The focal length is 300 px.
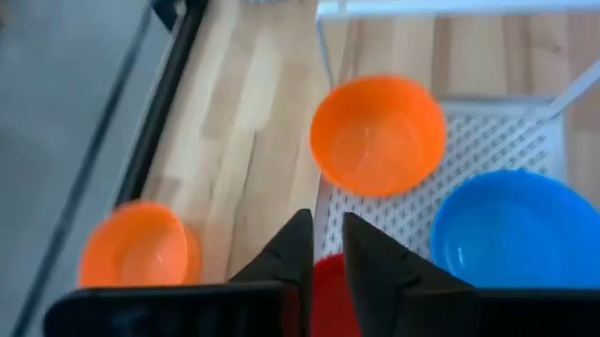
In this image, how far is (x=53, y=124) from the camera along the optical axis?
168.5 cm

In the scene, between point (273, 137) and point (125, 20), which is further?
point (125, 20)

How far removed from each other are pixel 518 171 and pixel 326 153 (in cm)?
16.1

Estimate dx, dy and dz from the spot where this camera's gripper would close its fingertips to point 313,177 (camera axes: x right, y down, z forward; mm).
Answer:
(2, -13, 216)

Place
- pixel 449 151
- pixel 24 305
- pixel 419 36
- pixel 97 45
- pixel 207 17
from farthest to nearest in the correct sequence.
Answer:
pixel 97 45 > pixel 24 305 > pixel 207 17 > pixel 419 36 > pixel 449 151

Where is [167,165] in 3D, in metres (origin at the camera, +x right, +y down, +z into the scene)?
(-0.166, -0.008, 0.372)

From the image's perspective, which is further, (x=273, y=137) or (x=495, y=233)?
(x=273, y=137)

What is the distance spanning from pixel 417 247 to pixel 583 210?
12.4 cm

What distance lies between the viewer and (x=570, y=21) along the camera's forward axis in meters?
0.317

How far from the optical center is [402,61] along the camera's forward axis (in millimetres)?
346

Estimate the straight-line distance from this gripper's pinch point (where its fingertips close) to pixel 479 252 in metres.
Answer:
0.213

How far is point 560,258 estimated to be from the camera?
238mm

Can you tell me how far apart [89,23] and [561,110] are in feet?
8.038

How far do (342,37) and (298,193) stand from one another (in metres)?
0.204

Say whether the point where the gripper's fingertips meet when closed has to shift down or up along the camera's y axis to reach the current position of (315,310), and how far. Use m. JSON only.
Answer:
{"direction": "down", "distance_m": 0.108}

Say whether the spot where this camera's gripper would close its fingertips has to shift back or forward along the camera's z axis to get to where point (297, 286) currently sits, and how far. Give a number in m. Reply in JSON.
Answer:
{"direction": "back", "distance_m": 0.050}

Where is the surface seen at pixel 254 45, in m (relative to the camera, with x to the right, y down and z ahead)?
(-0.064, -0.168, 0.403)

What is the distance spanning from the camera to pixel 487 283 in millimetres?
252

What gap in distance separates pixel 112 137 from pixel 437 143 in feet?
5.604

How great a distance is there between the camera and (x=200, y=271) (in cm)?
31.6

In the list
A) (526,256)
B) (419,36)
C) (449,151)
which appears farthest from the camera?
(419,36)

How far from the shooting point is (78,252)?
4.517 ft

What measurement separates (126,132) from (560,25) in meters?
1.710

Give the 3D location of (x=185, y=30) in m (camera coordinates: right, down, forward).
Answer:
(-0.165, -0.198, 0.423)

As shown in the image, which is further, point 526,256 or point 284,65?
point 284,65

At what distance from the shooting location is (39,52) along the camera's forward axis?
1.917 metres

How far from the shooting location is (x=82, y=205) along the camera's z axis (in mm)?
1461
